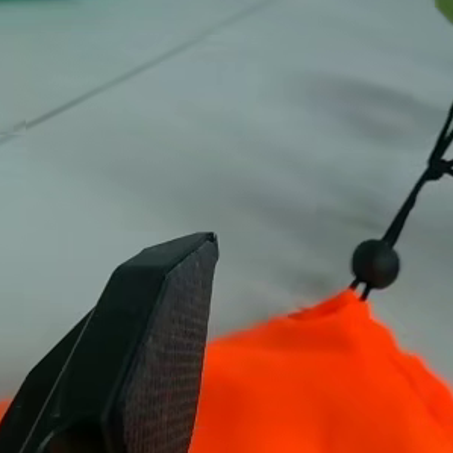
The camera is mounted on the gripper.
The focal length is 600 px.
Give me the depth of the small black bead at pixel (374, 264). Give it in metres.
0.187 m
Hey, how wide's the small black bead at pixel (374, 264)? Give it in metres.
0.015 m
